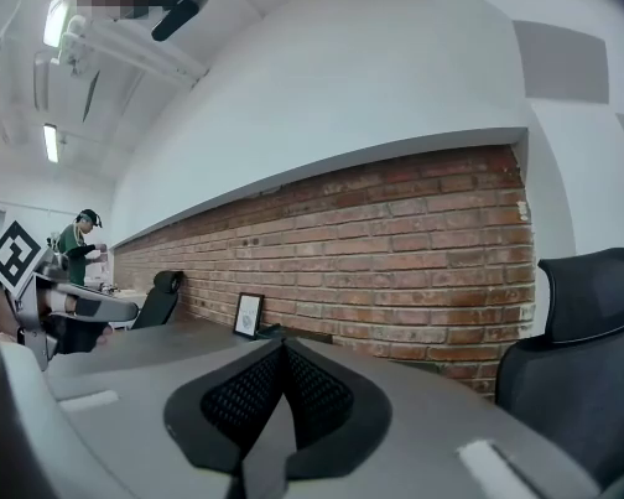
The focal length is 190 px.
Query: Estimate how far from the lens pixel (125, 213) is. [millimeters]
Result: 1808 millimeters.
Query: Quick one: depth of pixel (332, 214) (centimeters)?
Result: 70.0 centimeters from the camera.
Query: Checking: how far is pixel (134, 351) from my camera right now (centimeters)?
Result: Estimated at 44.8 centimeters.
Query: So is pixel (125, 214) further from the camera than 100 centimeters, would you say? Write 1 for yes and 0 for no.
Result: 1
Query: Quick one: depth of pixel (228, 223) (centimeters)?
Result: 95.7 centimeters.
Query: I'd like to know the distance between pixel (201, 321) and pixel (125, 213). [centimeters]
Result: It's about 233.4 centimeters.
